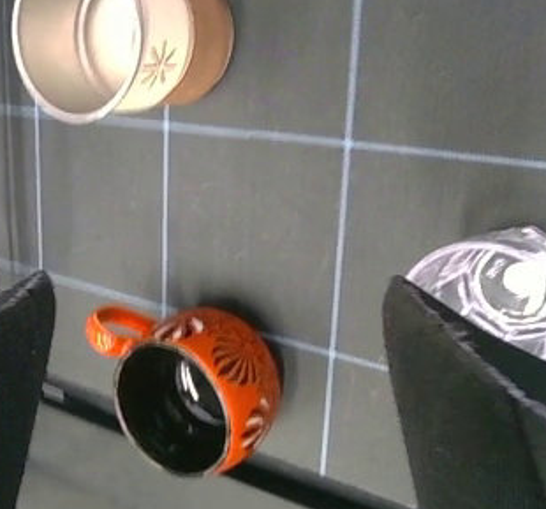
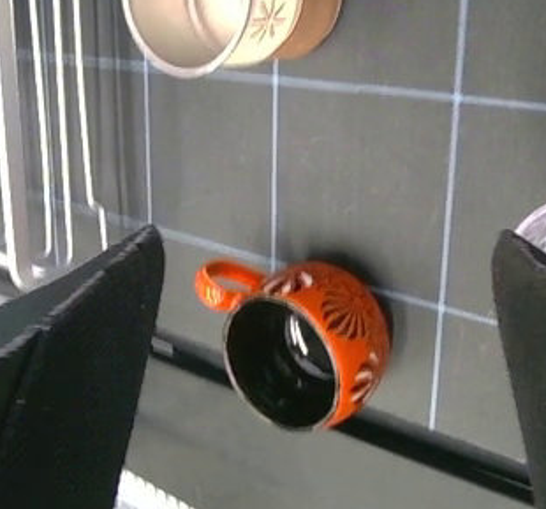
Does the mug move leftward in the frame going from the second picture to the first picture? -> yes
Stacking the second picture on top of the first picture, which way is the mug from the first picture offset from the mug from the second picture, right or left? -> left
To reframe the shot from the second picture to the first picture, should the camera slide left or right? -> right
